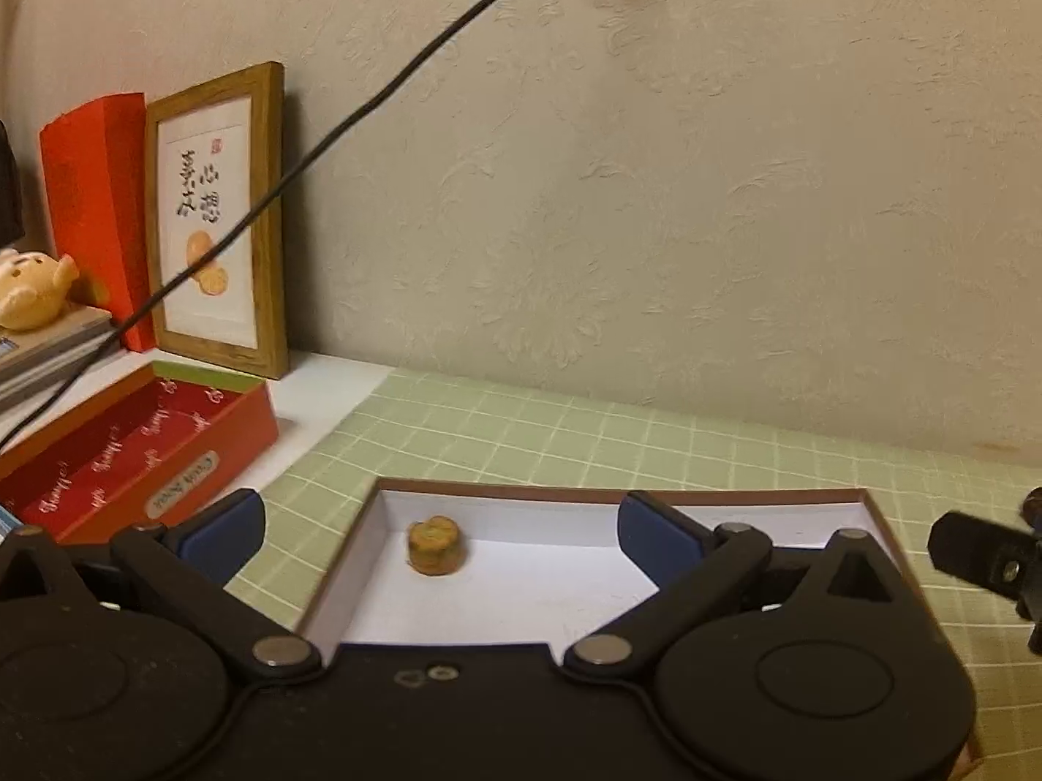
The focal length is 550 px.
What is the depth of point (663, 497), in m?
0.311
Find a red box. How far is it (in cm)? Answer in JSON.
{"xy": [93, 151], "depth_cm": 58.5}
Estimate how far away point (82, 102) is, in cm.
71.0
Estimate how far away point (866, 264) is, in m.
0.354
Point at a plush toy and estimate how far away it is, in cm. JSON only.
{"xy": [20, 293], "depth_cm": 58.3}
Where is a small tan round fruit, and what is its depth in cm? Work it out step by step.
Position in the image: (434, 540)
Opposite edges: (435, 515), (438, 575)
Size in pixels = √((438 - 435)² + (575 - 515)²) = 60 px
True size ≈ 3.7 cm
Depth = focal length · true size / size in pixels = 550 · 3.7 / 60 = 33.9 cm
